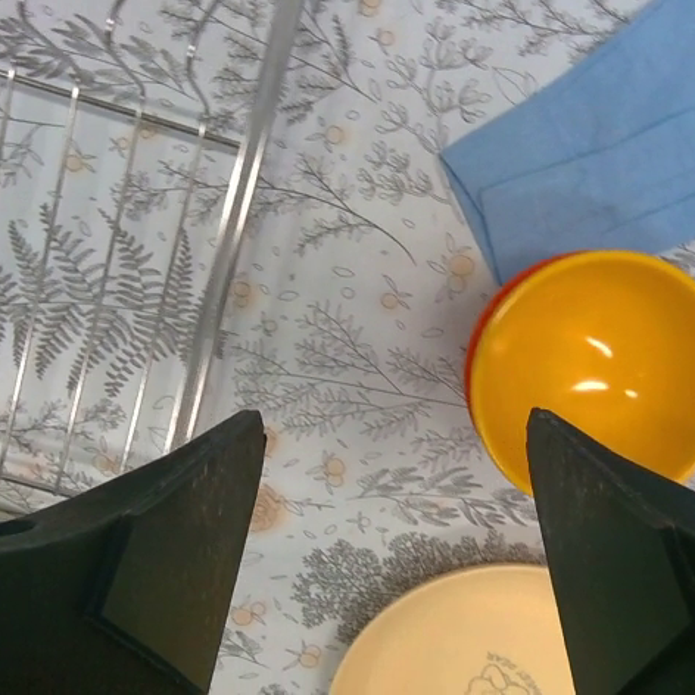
- Say the depth of the dish rack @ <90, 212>. Tell me briefly.
- Roughly 0.298 m from the viewpoint.
- How far ahead, along the approach direction, is the orange bowl @ <610, 340> from the gripper fingers? Tell me briefly.
- 0.102 m more.
- How far past the fingertips, in the pointing direction, is the tan plate @ <476, 632>? Answer in a sentence.
- I'd say 0.008 m.
- In order to align with the orange bowl @ <610, 340>, should the arm translate left or right? Tell me briefly.
- Right for the orange bowl @ <610, 340>.
- In order to align with the dish rack, should the arm translate left or right? Tell me briefly.
- Left, I think.
